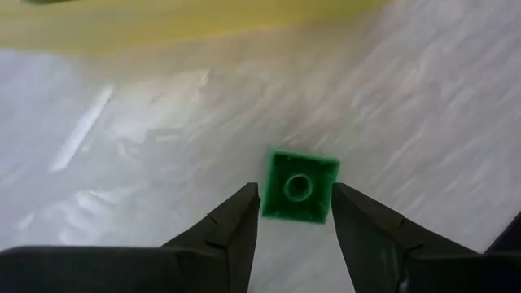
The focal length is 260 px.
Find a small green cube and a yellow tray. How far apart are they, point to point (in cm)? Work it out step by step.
Small green cube: at (303, 174), depth ≈ 12.7 cm
Yellow tray: at (80, 25), depth ≈ 11.8 cm
Difference across the image ≈ 12.3 cm
Depth difference = 12.7 - 11.8 = 0.9 cm
Straight-line distance = √(difference across the image² + depth difference²) = √(12.3² + 0.9²) = 12.3 cm
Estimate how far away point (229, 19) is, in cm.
12.6
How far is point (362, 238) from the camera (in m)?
0.074
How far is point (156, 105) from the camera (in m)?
0.130
